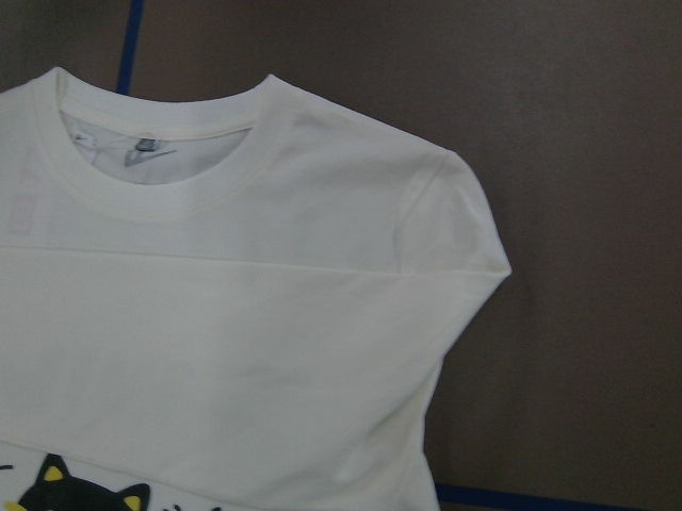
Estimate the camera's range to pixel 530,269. roughly 303 millimeters
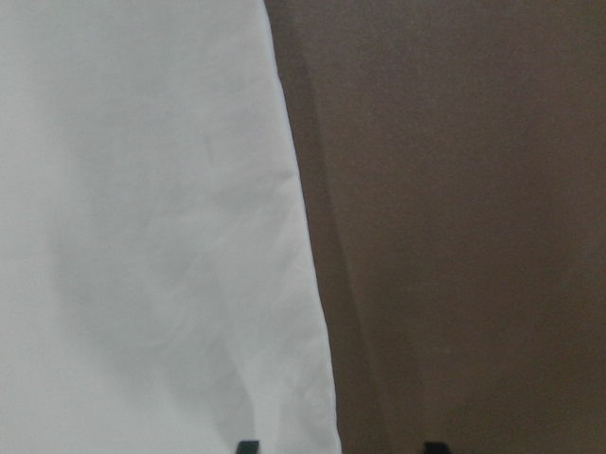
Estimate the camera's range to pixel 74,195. roughly 169 millimeters
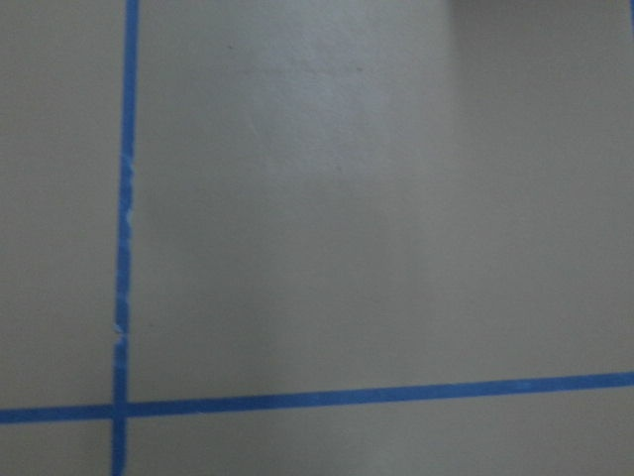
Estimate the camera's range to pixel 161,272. roughly 329 millimeters
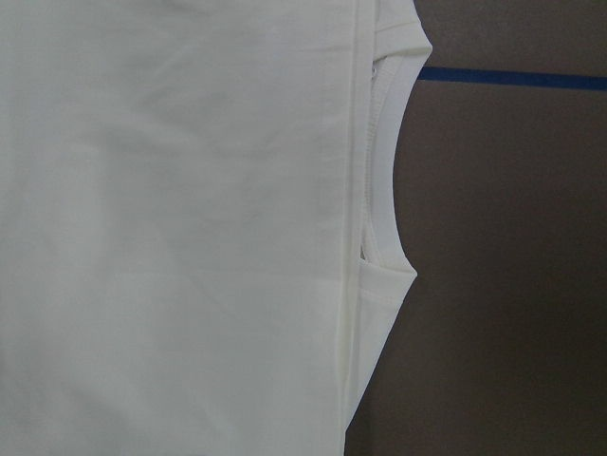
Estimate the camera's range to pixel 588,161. roughly 314 millimeters
